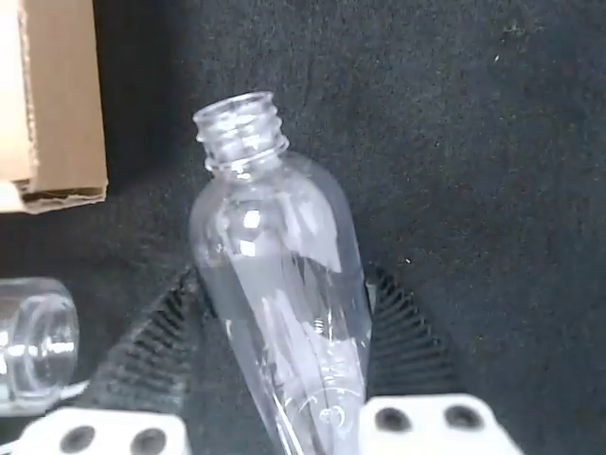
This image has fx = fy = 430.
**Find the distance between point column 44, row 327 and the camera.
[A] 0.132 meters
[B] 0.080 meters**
A

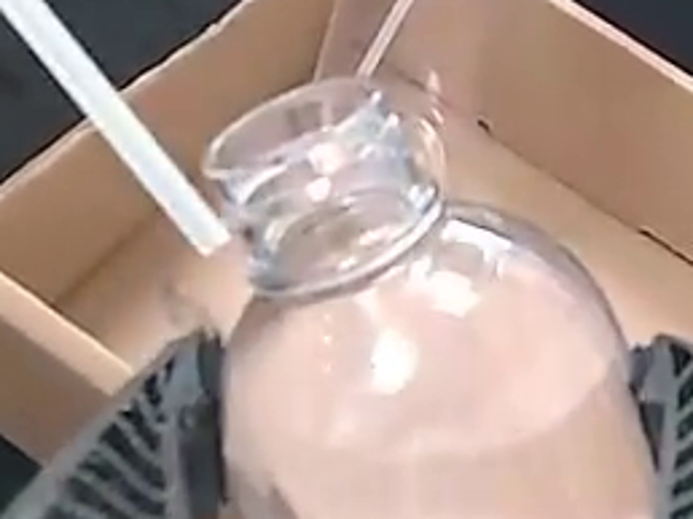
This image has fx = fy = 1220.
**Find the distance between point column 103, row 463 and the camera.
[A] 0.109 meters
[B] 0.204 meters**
A

